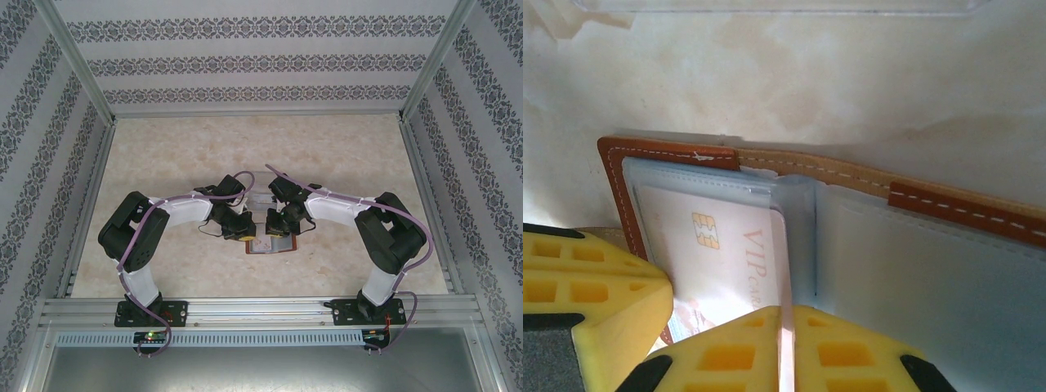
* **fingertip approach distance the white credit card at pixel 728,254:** 1.2 centimeters
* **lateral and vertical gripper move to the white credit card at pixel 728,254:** 1.8 centimeters left, 1.5 centimeters up
